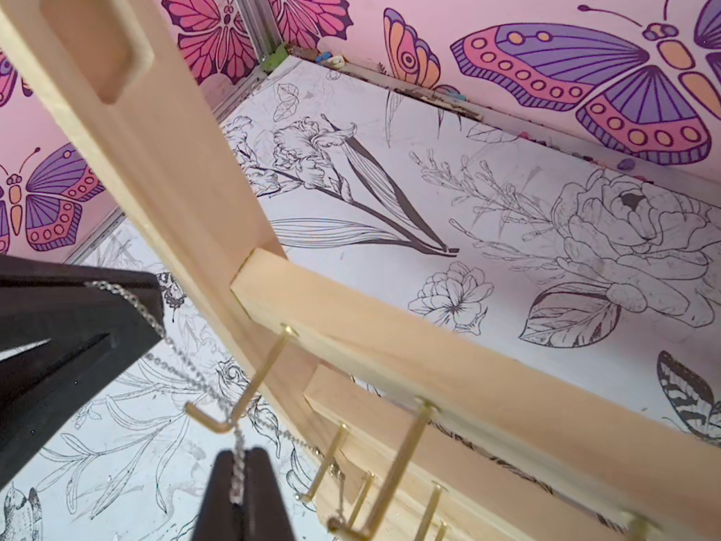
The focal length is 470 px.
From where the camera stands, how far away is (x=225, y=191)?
116mm

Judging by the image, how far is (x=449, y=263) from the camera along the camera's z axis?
43.2cm

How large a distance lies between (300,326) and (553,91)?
422 mm

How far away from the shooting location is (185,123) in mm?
96

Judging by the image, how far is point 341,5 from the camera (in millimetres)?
537

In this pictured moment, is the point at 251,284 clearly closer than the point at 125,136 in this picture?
No

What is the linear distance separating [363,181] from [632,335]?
0.240 metres

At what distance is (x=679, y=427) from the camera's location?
35.8cm

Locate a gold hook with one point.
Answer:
(258, 375)

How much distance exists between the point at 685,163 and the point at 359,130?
27.1 centimetres

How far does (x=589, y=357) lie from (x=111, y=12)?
0.378 meters

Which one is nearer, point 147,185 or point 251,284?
point 147,185

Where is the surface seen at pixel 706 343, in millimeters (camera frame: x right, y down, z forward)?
(214, 40, 378)

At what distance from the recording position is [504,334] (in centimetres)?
39.8

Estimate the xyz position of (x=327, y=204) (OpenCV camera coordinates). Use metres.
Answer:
(-0.037, -0.064, 0.483)

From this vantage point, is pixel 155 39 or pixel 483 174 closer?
pixel 155 39

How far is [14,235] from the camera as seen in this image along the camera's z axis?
50.4 cm

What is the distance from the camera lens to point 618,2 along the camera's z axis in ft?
1.238
